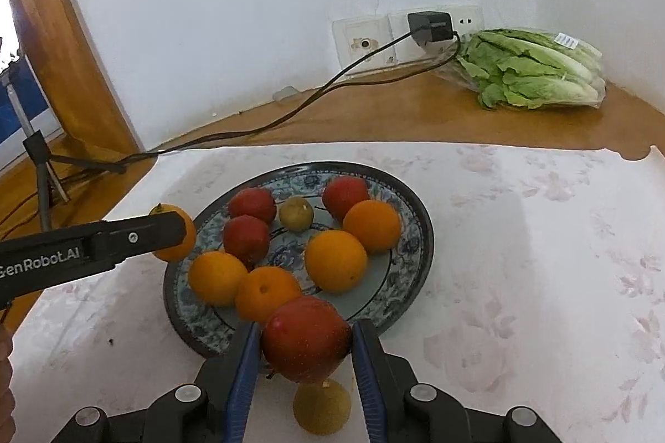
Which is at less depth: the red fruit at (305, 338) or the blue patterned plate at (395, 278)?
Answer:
The red fruit.
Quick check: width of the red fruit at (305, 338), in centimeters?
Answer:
About 3 cm.
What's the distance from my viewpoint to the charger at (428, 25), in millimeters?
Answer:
About 364 mm.
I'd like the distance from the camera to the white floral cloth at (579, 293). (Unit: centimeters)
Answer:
About 15 cm.
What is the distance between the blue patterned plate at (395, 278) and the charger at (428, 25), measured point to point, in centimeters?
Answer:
About 37 cm.
